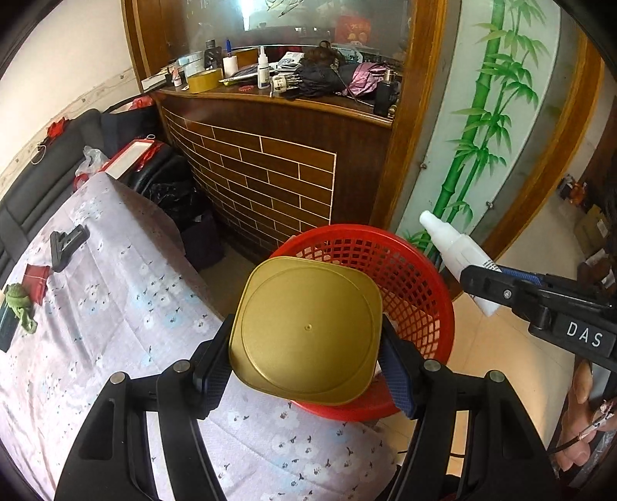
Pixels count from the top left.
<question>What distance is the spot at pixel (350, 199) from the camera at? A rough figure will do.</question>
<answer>545mm</answer>
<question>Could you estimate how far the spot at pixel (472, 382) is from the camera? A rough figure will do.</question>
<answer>61mm</answer>
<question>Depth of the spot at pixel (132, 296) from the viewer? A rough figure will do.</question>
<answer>253mm</answer>
